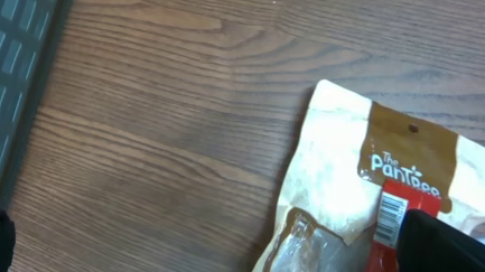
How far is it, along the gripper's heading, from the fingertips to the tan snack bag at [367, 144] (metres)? roughly 0.163 metres
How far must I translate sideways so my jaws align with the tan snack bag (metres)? right by 0.126 metres
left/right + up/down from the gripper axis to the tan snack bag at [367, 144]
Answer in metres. right by 0.126 metres / down by 0.079 metres
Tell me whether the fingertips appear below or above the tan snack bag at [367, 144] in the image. below
